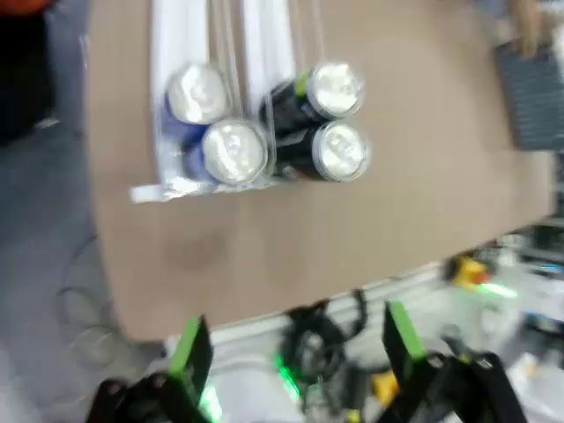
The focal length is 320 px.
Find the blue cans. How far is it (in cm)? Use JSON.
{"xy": [232, 149], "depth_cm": 23.5}
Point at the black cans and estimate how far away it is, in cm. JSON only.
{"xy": [339, 147], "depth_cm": 27.5}
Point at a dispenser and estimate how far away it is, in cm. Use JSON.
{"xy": [181, 31], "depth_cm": 33.7}
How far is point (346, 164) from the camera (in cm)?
27.8
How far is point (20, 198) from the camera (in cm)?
94.7
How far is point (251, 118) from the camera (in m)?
0.38
